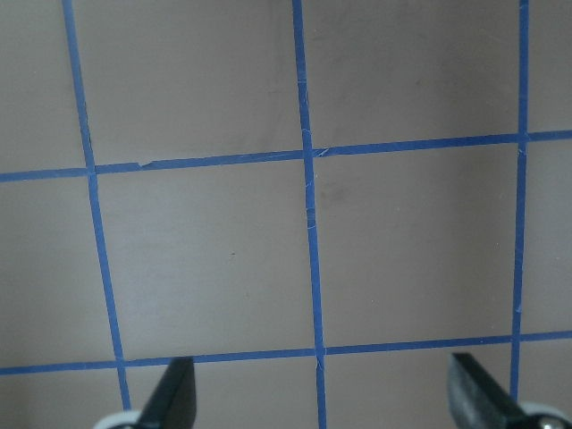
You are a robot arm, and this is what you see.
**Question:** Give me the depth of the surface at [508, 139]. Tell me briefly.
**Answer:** Around 46.0 cm.

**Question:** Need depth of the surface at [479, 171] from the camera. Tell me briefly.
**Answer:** 46.6 cm.

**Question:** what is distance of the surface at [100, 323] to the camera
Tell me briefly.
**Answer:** The depth is 50.4 cm.

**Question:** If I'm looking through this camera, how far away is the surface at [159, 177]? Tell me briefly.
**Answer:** Maybe 47.1 cm.

